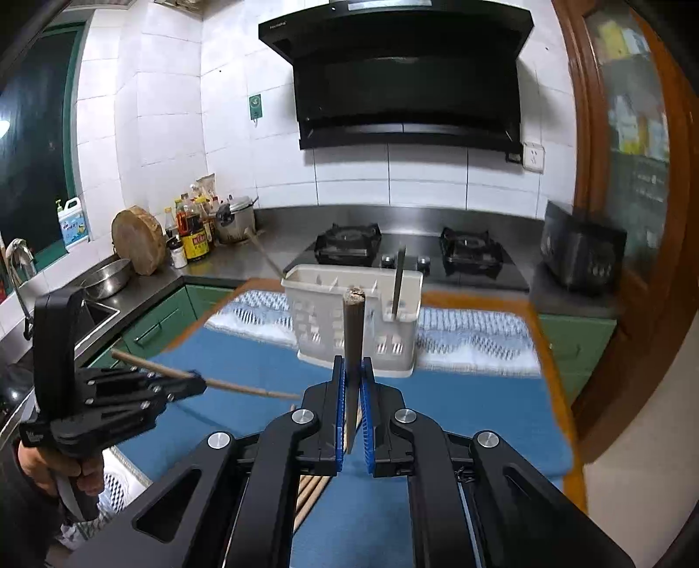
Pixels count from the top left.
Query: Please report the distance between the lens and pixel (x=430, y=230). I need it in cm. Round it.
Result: 108 centimetres.
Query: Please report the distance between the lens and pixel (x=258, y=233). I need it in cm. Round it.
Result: 127 centimetres.
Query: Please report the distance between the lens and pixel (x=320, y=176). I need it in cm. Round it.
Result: 112 centimetres.
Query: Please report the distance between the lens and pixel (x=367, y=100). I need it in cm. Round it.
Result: 82 centimetres.
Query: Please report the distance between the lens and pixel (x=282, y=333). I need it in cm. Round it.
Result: 51 centimetres.
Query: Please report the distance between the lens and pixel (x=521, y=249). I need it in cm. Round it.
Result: 91 centimetres.
